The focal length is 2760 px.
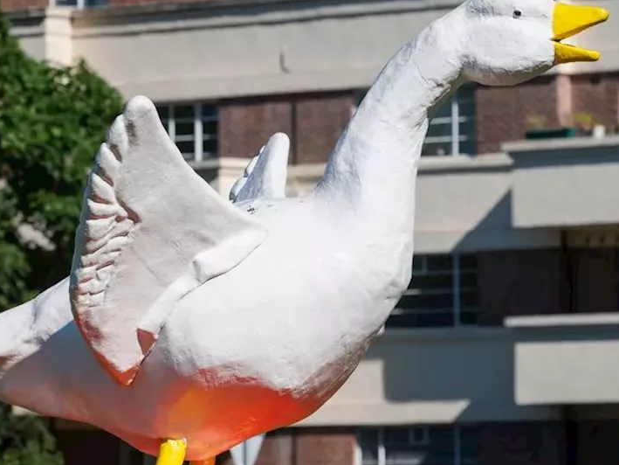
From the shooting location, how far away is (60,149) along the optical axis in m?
29.4

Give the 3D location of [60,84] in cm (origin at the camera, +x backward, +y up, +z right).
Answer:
(-3032, 162, -273)

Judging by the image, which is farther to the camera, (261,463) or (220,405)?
(261,463)

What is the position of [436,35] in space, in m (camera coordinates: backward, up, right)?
(-12.24, 0.87, 0.57)

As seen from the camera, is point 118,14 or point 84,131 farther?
point 118,14

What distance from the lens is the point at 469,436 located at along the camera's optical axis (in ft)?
116

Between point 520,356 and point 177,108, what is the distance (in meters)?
6.37

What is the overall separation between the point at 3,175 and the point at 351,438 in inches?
300

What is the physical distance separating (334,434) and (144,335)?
79.4 feet

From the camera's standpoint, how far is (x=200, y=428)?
40.0ft

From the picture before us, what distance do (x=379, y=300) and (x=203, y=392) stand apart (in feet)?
2.81

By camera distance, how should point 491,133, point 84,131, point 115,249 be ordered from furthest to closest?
point 491,133
point 84,131
point 115,249

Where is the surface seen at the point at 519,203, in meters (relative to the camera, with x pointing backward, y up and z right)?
(-34.04, 0.36, 2.58)

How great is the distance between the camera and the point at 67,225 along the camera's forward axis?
29.5 metres

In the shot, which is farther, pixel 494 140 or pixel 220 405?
pixel 494 140

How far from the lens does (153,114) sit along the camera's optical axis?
11.2m

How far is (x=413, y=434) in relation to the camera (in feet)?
117

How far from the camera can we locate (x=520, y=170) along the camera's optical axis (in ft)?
112

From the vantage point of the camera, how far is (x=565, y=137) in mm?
33901

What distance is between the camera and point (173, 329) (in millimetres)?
11892

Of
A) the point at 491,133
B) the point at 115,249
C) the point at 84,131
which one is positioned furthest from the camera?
the point at 491,133

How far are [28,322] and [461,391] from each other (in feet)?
75.2

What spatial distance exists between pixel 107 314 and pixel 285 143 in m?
1.98
